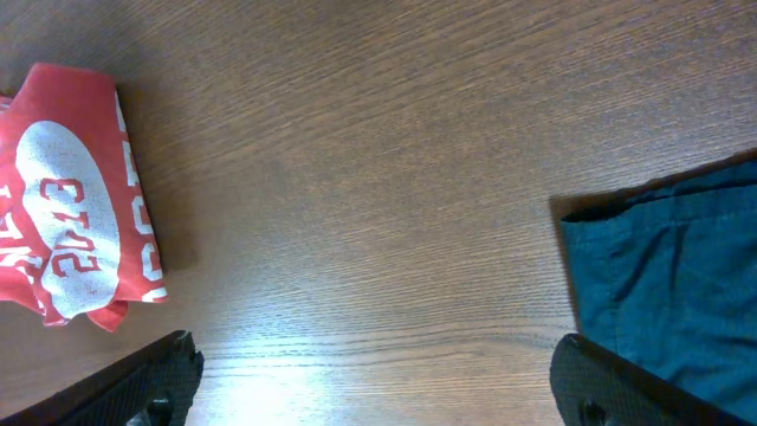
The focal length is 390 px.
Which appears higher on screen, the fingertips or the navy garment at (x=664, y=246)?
the navy garment at (x=664, y=246)
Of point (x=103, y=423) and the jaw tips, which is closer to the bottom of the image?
point (x=103, y=423)
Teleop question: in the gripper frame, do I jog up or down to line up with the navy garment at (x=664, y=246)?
down
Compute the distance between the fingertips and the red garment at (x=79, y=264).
0.291 m
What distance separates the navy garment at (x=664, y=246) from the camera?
0.198 m
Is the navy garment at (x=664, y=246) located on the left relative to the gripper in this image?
nope
